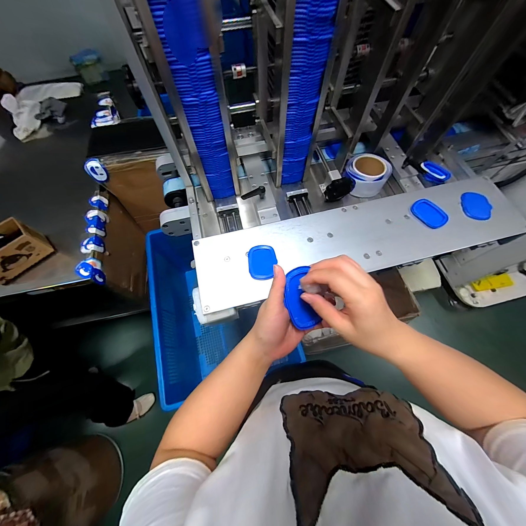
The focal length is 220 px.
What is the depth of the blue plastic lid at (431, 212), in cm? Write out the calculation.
Endpoints: (414, 202), (443, 225)
Physical span ≈ 9.3 cm
Span in the image = sqrt((443 - 414)^2 + (225 - 202)^2) = 37 px
Depth = focal length * physical span / span in the image = 220 * 9.3 / 37 = 55.3 cm
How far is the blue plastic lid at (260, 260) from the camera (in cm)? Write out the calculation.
Endpoints: (262, 245), (262, 280)
Physical span ≈ 8.0 cm
Span in the image = 280 - 245 = 35 px
Depth = focal length * physical span / span in the image = 220 * 8.0 / 35 = 50.3 cm
